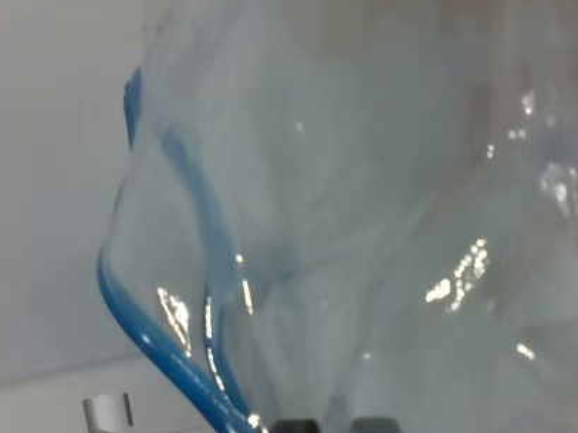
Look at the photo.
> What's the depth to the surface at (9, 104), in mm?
752 mm
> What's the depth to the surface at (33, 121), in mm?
770 mm
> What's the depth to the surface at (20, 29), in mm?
713 mm
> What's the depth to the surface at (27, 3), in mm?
702 mm
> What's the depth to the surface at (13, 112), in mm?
758 mm
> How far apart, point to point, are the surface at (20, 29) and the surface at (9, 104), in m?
0.072 m
